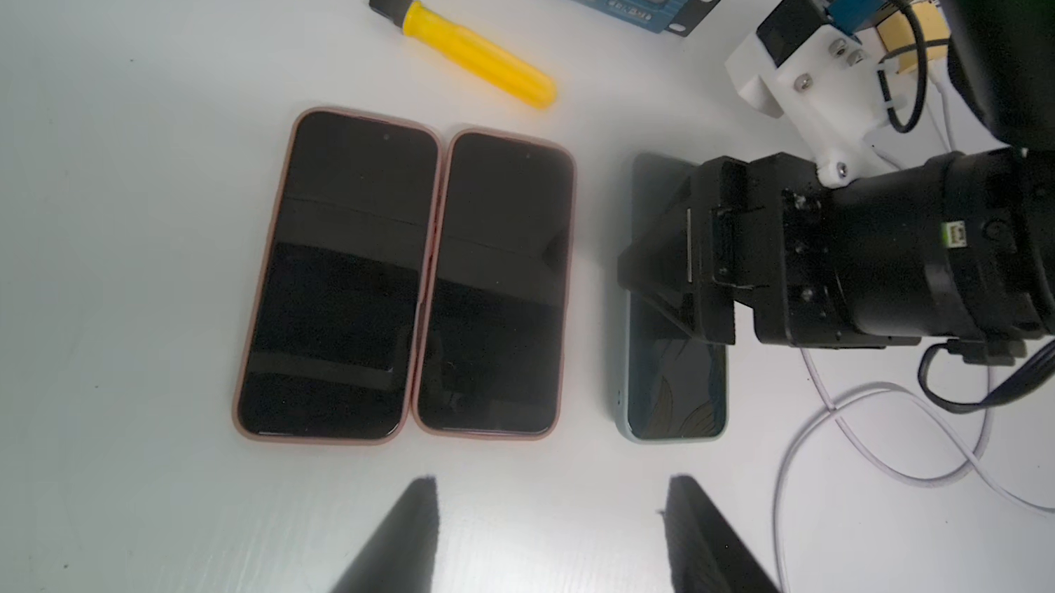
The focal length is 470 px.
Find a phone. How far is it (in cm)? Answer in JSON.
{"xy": [488, 386], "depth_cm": 23.6}
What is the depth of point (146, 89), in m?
0.230
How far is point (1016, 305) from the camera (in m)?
0.135
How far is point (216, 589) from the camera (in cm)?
19.7
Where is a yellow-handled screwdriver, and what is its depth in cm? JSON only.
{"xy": [488, 60], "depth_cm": 26.7}
